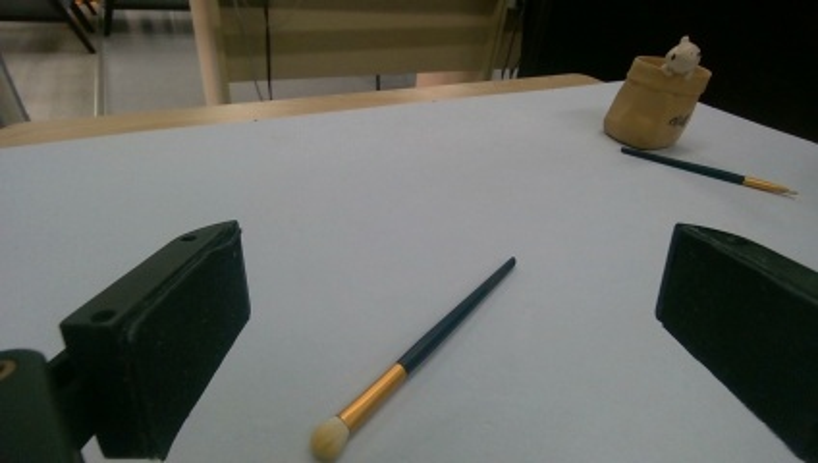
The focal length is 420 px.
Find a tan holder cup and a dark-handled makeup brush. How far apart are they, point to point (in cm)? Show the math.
Tan holder cup: pixel (649, 114), depth ≈ 41.0 cm
Dark-handled makeup brush: pixel (330, 436), depth ≈ 15.2 cm
Offset across the image ≈ 32.7 cm
Depth offset = 41.0 - 15.2 = 25.8 cm
Total distance = √(offset across the image² + depth offset²) = √(32.7² + 25.8²) = 41.7 cm
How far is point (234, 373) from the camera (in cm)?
17.6
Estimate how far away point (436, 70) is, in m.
1.842
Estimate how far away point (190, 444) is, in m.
0.152
